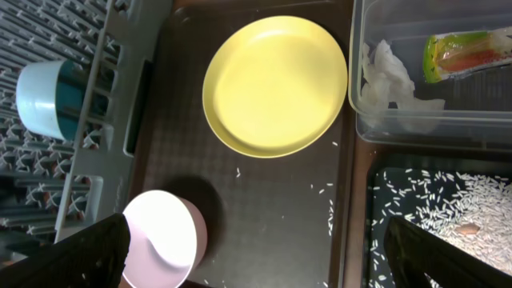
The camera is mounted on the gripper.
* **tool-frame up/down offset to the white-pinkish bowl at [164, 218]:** Down by 16.8 cm.
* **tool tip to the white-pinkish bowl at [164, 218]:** 29.0 cm.
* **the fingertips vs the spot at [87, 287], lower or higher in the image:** Higher.
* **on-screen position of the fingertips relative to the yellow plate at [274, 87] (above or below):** Below.
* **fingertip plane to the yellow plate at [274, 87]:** 26.6 cm.
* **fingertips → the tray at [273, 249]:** 22.6 cm.
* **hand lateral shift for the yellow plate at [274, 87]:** Right by 2.6 cm.
